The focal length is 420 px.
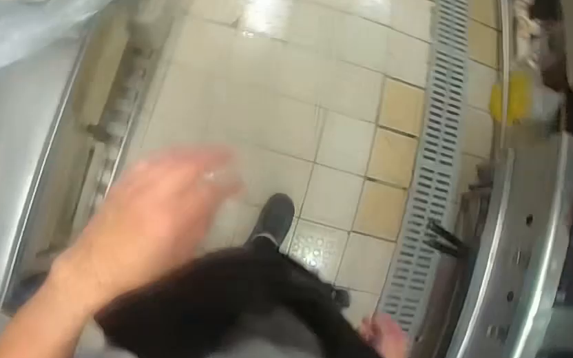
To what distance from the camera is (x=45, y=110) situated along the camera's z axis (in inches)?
26.18

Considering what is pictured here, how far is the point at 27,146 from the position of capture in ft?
2.12

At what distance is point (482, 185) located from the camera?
65.83 inches

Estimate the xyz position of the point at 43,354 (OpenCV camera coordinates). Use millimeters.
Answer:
(-189, 157, 291)

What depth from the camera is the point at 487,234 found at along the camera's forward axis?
1075mm

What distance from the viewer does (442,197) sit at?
1.65 metres

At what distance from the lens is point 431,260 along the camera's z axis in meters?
1.60

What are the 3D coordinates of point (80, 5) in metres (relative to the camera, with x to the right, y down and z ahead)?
(-0.272, -0.232, 0.484)

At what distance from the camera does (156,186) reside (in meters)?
0.31

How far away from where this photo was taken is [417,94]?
165.6 cm

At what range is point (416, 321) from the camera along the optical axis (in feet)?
5.08
